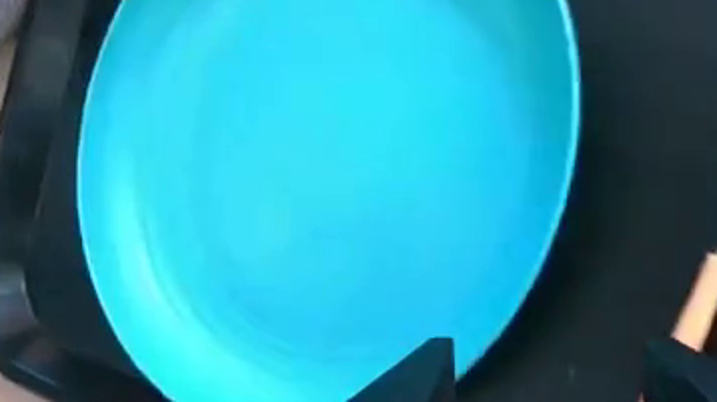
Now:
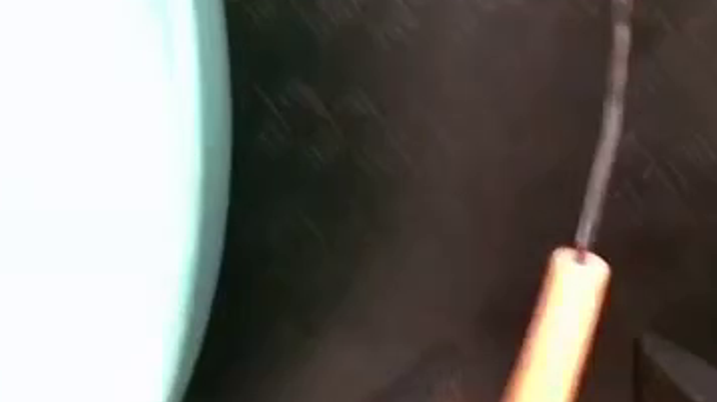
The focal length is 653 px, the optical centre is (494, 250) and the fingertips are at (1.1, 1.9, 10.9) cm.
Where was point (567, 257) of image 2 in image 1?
[716, 252]
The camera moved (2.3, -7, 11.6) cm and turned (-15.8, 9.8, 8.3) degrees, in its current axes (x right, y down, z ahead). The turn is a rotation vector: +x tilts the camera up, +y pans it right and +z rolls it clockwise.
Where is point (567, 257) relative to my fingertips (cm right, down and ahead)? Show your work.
Match in image 1: (716, 252)
Lens distortion: small
With the camera's turn undone = (716, 252) rotated by (15.8, -9.8, -8.3) degrees = (589, 47)
Disparity in y = 47 − 257 = -210 px
Pixels from centre = 47 − 250 = -203 px
Depth = (focal length × move down − pixels from centre × move ahead) / disparity = (653 × (-7) − (-203) × 11.6) / (-210) = (-4571 − (-2354.8)) / (-210) = -2216.2 / (-210) = 10.6 cm
Right of the camera = (x − centre x) × depth / focal length = (567 − 494) × 10.6 / 653 = 1.2 cm
Down from the camera = (y − centre y) × depth / focal length = (257 − 250) × 10.6 / 653 = 0.1 cm
From the fingertips = (right, down, depth) − fingertips = (1.2, 0.1, 10.6) − (1.1, 1.9, 10.9) = (0.1, -1.8, -0.3) cm
Between the fingers? maybe
